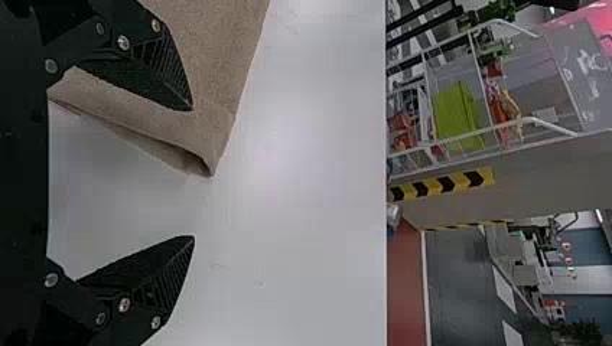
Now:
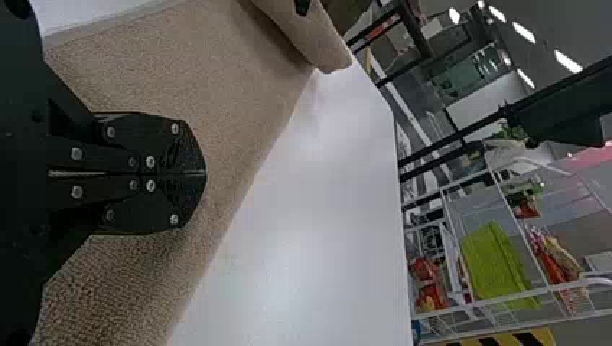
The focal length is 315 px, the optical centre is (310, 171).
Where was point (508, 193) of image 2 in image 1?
[480, 55]
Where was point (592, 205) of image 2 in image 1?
[551, 67]
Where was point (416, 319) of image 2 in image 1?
[390, 157]
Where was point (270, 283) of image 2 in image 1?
[315, 55]
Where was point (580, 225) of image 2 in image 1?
[537, 86]
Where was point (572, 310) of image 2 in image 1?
[506, 145]
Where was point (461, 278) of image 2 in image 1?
[429, 132]
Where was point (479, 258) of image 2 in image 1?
[446, 110]
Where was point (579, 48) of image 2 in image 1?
out of view
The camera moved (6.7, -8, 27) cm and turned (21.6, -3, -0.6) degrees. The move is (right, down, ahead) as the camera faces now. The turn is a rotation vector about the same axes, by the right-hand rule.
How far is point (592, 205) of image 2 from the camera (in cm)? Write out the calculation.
Match in image 1: (551, 67)
Lens distortion: small
Without the rotation = (551, 67) rotated by (-21.6, 3, 0.6) degrees = (566, 190)
Disparity in x = 566 - 592 = -26 px
Pixels from centre = 566 - 310 = 256 px
Depth = (focal length * move right - pixels from centre * move ahead) / disparity = (315 * 6.7 - 256 * 27) / (-26) = (2110.5 - 6912) / (-26) = -4801.5 / (-26) = 184.7 cm
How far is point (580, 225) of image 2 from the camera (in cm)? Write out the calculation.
Match in image 1: (537, 86)
Lens distortion: small
Without the rotation = (537, 86) rotated by (-21.6, 3, 0.6) degrees = (556, 208)
Disparity in x = 556 - 580 = -24 px
Pixels from centre = 556 - 310 = 246 px
Depth = (focal length * move right - pixels from centre * move ahead) / disparity = (315 * 6.7 - 246 * 27) / (-24) = (2110.5 - 6642) / (-24) = -4531.5 / (-24) = 188.8 cm
